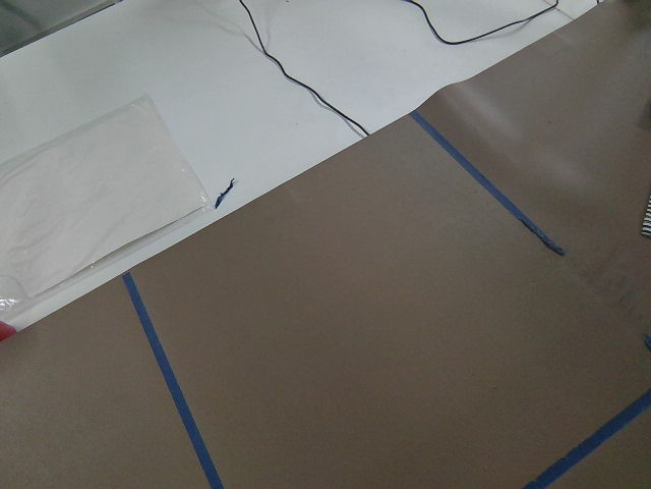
So is the spot at pixel <198, 127> further from the camera than 40 in, would you say?
A) No B) Yes
Answer: A
What's the distance to the spot at pixel <440, 169> from the camera position?
A) 22 in B) 43 in
Answer: A
Quick one: depth of the spot at pixel <648, 28>?
A) 47 in B) 25 in
Answer: B
What distance separates the spot at pixel <91, 264> from the camera?
A) 38 in B) 27 in
Answer: B
Tell me whether the spot at pixel <371, 60> is closer to the camera than the spot at pixel <308, 219>.
A) Yes B) No
Answer: B
If you stretched a string from the spot at pixel <371, 60> straight to the spot at pixel <308, 219>, how long would it be?
A) 33 in B) 16 in
Answer: B
Estimate the distance from the camera to the spot at pixel <116, 398>.
A) 19 in B) 33 in
Answer: A
